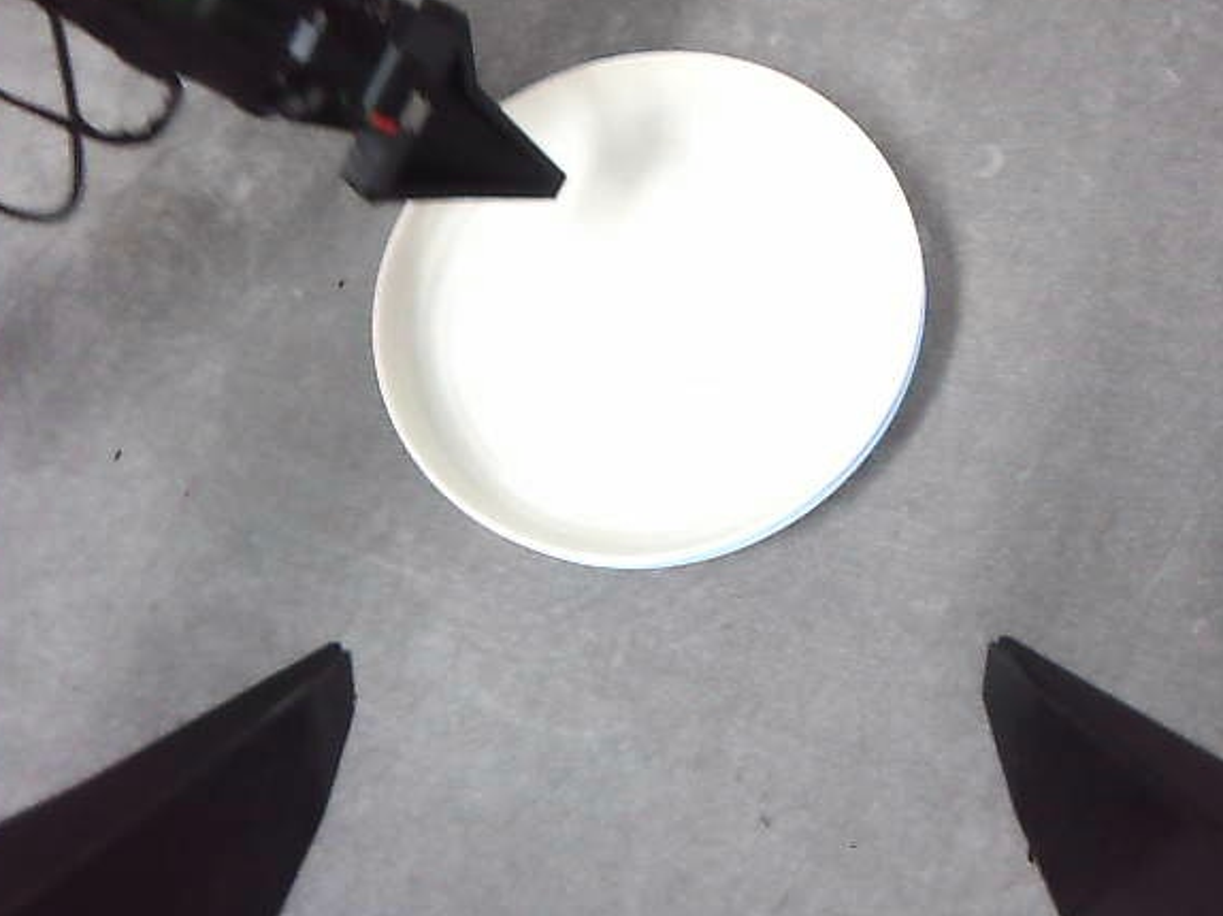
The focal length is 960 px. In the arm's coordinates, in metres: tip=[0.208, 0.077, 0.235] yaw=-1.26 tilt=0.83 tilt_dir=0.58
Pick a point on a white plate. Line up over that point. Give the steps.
White plate: pixel (636, 369)
Spot straight below the gripper: (846, 792)
Offset right in the picture: about -0.067 m
Offset up in the picture: about 0.153 m
Picture right, in the arm's axes = (cos(yaw), sin(yaw)) = (cos(-1.26), sin(-1.26)) = (0.306, -0.952)
Picture up, in the arm's axes = (-sin(yaw), cos(yaw)) = (0.952, 0.306)
Move = offset right * picture right + offset up * picture up = -0.067 * (0.306, -0.952) + 0.153 * (0.952, 0.306) = (0.125, 0.111) m
New position = tip + move = (0.208, 0.077) + (0.125, 0.111) = (0.333, 0.188) m
Length of the move = sqrt(0.125^2 + 0.111^2) = 0.167 m
Lined up to begin with (within 0.02 m)? 0.167 >= 0.02, so no
